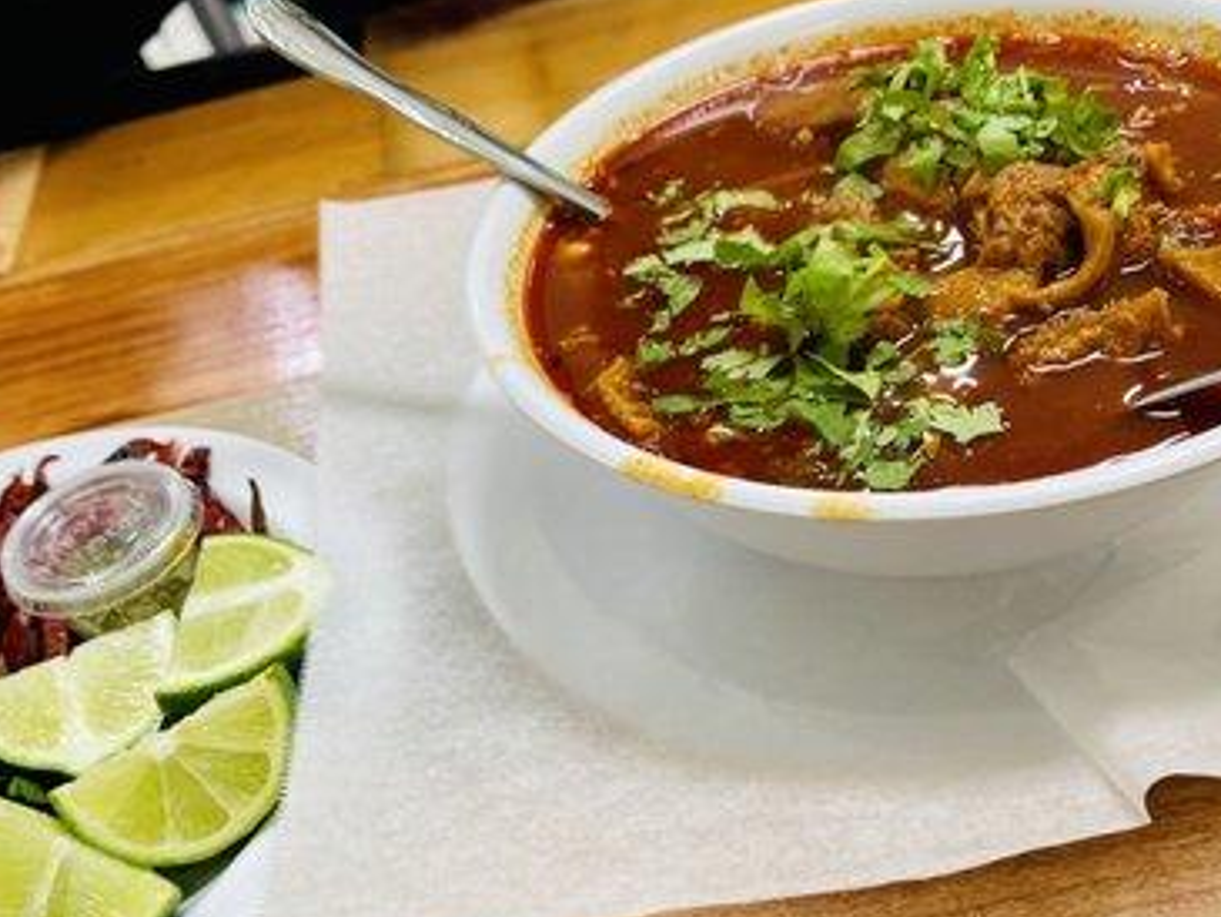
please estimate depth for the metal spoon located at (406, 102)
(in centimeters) 58 cm
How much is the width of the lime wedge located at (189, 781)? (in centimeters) 3 cm
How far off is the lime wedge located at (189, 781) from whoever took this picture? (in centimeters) 53 cm
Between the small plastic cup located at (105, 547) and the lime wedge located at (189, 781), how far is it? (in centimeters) 9 cm
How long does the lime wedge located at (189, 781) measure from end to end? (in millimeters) 49 mm
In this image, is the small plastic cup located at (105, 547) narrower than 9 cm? yes
